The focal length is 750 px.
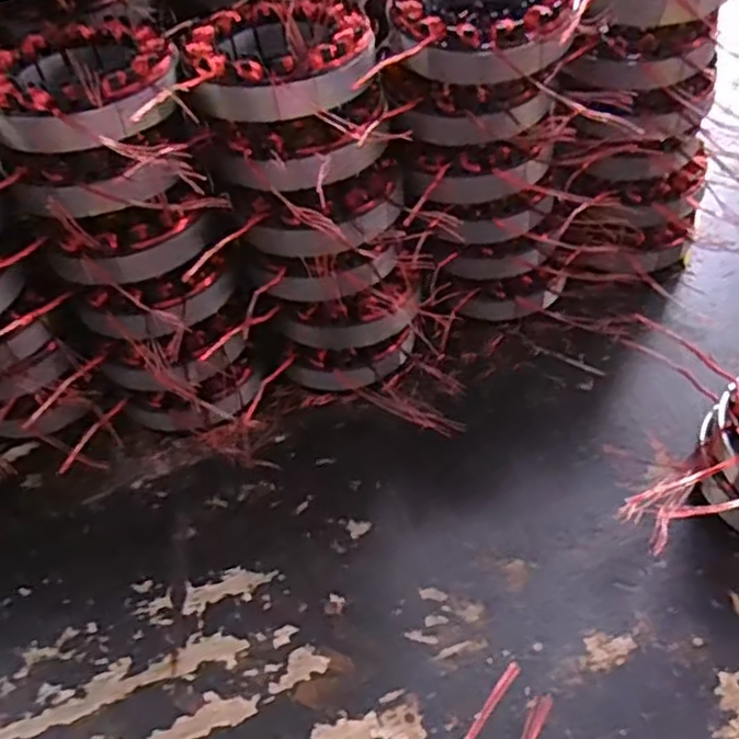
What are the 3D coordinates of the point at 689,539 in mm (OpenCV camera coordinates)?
(156, 83, 363)

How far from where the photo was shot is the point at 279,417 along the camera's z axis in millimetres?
425

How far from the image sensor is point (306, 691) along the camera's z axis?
32.7 centimetres

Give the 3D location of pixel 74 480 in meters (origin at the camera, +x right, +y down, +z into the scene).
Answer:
(-0.161, 0.061, 0.409)

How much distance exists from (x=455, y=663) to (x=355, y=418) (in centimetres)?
14.6

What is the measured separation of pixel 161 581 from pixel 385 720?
0.128 meters

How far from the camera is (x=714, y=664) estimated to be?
32.2cm

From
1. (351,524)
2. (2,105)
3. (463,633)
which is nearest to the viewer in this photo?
(2,105)

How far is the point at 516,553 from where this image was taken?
367mm

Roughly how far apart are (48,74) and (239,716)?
0.303 metres

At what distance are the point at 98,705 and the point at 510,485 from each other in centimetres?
22.1

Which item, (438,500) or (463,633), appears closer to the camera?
(463,633)

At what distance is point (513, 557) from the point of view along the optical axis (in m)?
0.365

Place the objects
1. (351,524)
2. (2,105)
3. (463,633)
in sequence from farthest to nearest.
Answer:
1. (351,524)
2. (463,633)
3. (2,105)

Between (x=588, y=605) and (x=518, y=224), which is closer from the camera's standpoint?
(x=588, y=605)

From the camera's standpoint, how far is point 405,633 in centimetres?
34.2

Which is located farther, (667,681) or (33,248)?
(33,248)

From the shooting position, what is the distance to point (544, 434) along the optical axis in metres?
0.415

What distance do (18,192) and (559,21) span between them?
0.259m

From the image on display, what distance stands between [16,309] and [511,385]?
26.6cm

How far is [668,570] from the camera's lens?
352 millimetres

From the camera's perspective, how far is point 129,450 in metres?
0.421

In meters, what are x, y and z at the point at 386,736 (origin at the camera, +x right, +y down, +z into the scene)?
(0.007, 0.153, 0.312)
